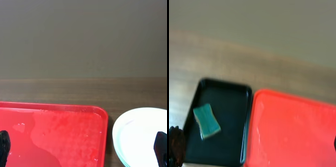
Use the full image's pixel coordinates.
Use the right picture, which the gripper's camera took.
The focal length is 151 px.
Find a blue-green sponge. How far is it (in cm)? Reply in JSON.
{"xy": [206, 121], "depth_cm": 45.0}
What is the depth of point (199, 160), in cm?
41.4
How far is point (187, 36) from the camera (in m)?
0.652
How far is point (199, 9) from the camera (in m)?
0.572
